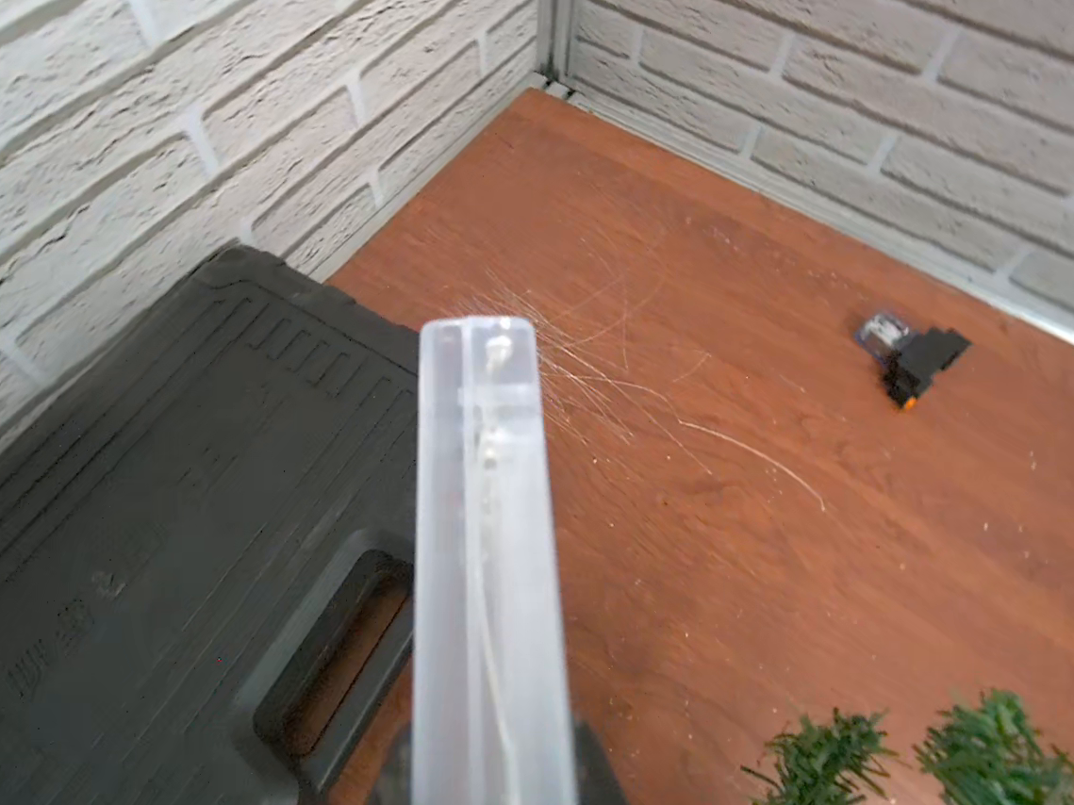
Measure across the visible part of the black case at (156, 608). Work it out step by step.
True span ≈ 27.9 cm
Endpoints: (7, 451), (327, 788)
Span in the image = √((327 - 7)² + (788 - 451)²) = 465 px
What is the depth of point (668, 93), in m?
0.69
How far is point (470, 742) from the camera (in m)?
0.08
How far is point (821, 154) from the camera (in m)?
0.63
